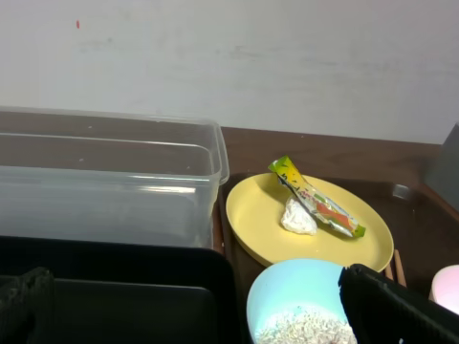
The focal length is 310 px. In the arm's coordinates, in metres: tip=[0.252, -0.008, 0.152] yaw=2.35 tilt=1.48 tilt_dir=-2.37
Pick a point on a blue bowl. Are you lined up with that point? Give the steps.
Blue bowl: at (295, 286)
Spot straight below the gripper: below the picture
Gap right in the picture ≈ 0.100 m
Gap up in the picture ≈ 0.113 m
Picture right, in the arm's axes = (cos(yaw), sin(yaw)) = (cos(2.35), sin(2.35)) = (-0.703, 0.711)
Picture up, in the arm's axes = (-sin(yaw), cos(yaw)) = (-0.711, -0.703)
Move = gap right × picture right + gap up × picture up = 0.100 × (-0.703, 0.711) + 0.113 × (-0.711, -0.703) = (-0.151, -0.008) m
New position = tip + move = (0.252, -0.008) + (-0.151, -0.008) = (0.101, -0.016) m
Length of the move = √((-0.151)² + (-0.008)²) = 0.151 m
Lined up (within 0.02 m)? 0.151 ≥ 0.02, so no
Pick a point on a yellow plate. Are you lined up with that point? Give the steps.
Yellow plate: at (258, 196)
Spot straight below the gripper: below the picture
Gap right in the picture ≈ 0.098 m
Gap up in the picture ≈ 0.267 m
Picture right, in the arm's axes = (cos(yaw), sin(yaw)) = (cos(2.35), sin(2.35)) = (-0.703, 0.711)
Picture up, in the arm's axes = (-sin(yaw), cos(yaw)) = (-0.711, -0.703)
Move = gap right × picture right + gap up × picture up = 0.098 × (-0.703, 0.711) + 0.267 × (-0.711, -0.703) = (-0.259, -0.118) m
New position = tip + move = (0.252, -0.008) + (-0.259, -0.118) = (-0.007, -0.126) m
Length of the move = √((-0.259)² + (-0.118)²) = 0.285 m
Lined up (within 0.02 m)? 0.285 ≥ 0.02, so no
